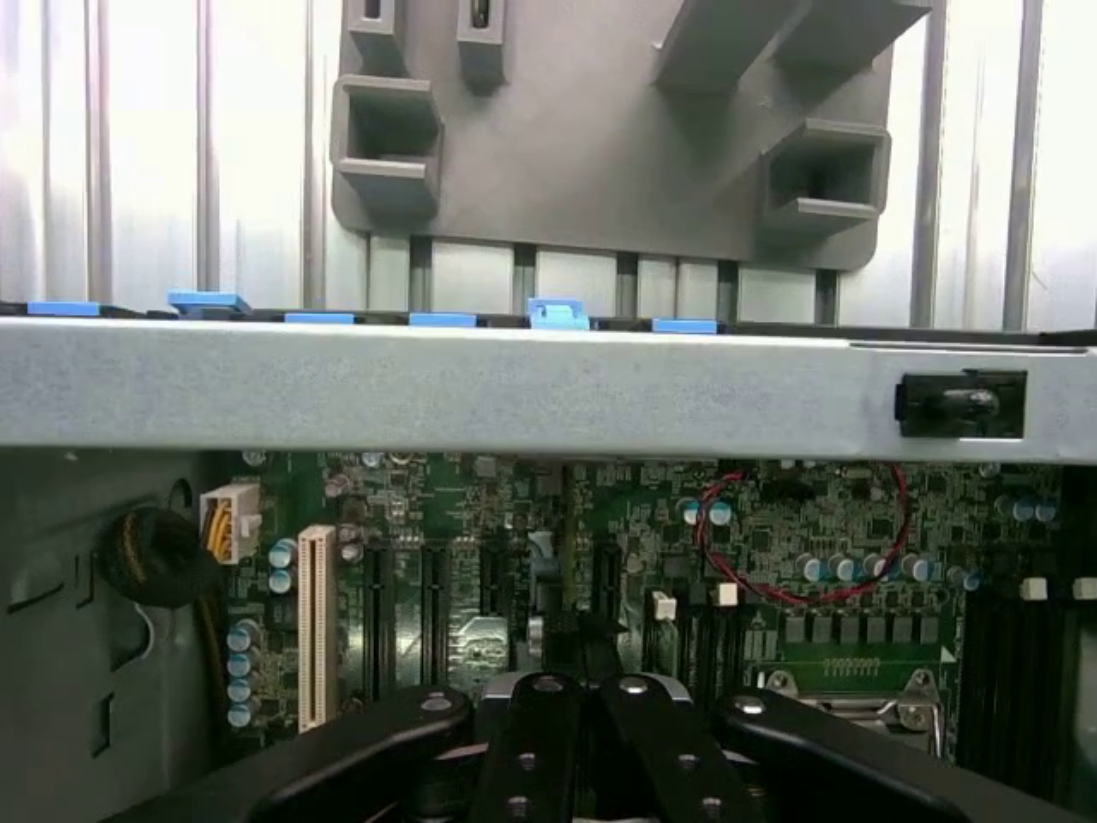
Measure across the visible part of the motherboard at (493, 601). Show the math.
Real size ≈ 27.3 cm
Edge pixels: (228, 598), (963, 609)
Size in the image = √((963 − 228)² + (609 − 598)²) = 735 px
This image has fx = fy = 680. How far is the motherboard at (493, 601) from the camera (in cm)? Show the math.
Depth = focal length × real size / size in the image = 680 × 27.3 / 735 = 25.3 cm
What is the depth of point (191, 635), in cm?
22.9
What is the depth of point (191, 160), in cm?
25.2
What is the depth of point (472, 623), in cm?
24.5
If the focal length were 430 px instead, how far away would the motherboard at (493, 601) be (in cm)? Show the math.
Depth = focal length × real size / size in the image = 430 × 27.3 / 735 = 16.0 cm
